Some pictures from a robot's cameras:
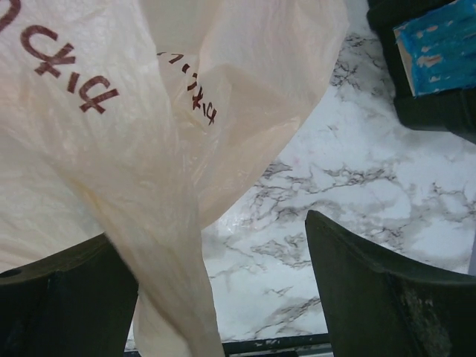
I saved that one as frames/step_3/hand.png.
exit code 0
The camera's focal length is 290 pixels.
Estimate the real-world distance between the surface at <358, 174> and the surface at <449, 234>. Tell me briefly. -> That's roughly 17.7 centimeters.
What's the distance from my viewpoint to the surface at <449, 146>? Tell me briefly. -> Somewhere near 37.9 centimeters.
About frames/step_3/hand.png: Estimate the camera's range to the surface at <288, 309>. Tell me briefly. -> I'd estimate 35.1 centimeters.
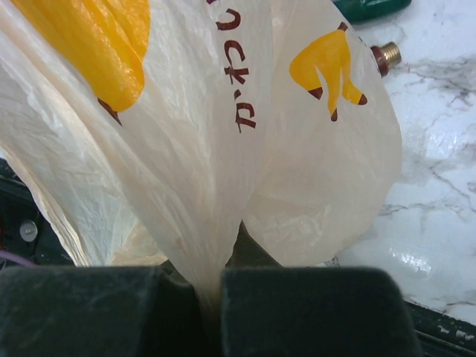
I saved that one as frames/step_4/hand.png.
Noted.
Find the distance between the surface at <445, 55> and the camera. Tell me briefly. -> About 24.5 centimeters from the camera.
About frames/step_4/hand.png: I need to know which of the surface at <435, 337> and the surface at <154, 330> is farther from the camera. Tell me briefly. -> It would be the surface at <435, 337>.
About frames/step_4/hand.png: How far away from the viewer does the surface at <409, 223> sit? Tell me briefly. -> 25.8 centimeters.
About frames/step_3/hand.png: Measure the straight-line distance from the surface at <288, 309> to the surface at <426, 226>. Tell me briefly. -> 21.7 centimeters or so.
